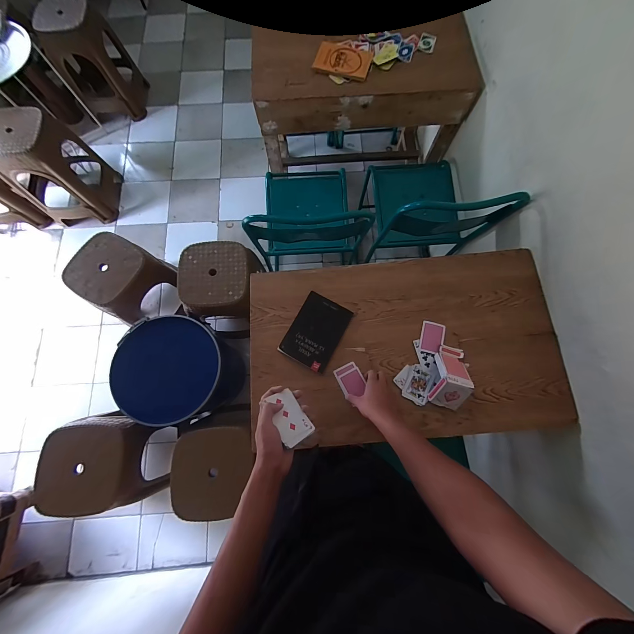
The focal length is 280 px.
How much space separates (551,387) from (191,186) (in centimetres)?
191.0

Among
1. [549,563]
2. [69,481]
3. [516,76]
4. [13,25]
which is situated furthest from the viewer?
[13,25]

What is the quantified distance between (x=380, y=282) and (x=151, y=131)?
196.3 centimetres

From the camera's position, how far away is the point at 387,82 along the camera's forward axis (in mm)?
948

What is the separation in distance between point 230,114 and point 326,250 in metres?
1.273

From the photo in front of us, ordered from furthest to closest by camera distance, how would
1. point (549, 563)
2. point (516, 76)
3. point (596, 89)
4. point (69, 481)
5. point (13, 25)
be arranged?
point (13, 25)
point (69, 481)
point (516, 76)
point (596, 89)
point (549, 563)

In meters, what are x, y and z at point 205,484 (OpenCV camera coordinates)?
(-0.351, 0.527, 0.870)

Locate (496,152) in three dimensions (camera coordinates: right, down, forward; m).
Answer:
(0.575, -0.526, 0.885)

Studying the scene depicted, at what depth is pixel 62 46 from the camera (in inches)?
57.00

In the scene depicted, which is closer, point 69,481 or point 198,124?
point 69,481

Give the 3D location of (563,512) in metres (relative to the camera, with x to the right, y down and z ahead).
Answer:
(0.681, 0.540, 0.764)

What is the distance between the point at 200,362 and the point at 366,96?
1176 millimetres

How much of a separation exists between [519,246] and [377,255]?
758 mm

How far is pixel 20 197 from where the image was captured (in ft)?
4.707

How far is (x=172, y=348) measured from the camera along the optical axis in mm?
1073

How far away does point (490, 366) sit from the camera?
2.361ft

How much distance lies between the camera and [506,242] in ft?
2.905

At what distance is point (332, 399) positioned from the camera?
28.10 inches

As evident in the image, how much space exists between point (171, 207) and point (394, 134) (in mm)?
1360

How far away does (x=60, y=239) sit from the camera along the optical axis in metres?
1.550

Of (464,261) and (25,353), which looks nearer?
(464,261)

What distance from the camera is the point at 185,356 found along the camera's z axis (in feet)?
3.642

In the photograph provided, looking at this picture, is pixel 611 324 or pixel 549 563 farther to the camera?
pixel 611 324
